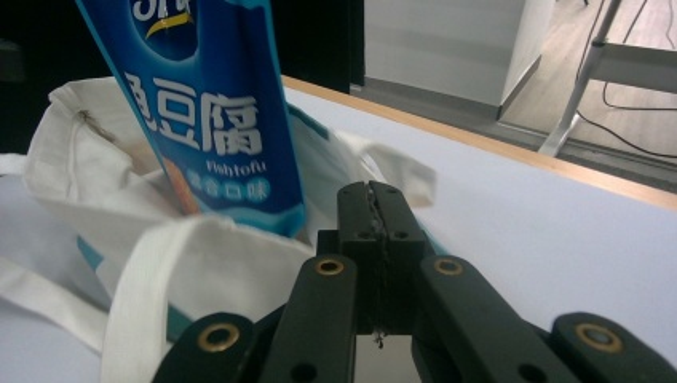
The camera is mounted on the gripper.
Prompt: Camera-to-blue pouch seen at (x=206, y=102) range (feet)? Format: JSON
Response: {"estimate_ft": 0.6}

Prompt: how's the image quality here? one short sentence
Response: It's a bit soft and grainy, but the main objects are still clear.

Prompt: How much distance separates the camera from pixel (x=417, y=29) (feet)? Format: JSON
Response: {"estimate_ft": 5.3}

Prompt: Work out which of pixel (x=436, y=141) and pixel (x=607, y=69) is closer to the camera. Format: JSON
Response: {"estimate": "pixel (x=436, y=141)"}

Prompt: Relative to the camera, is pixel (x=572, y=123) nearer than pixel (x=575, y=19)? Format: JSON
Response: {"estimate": true}

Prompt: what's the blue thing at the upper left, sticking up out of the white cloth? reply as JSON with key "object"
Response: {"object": "fish tofu snack packet"}

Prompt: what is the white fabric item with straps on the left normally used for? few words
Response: carrying groceries or belongings

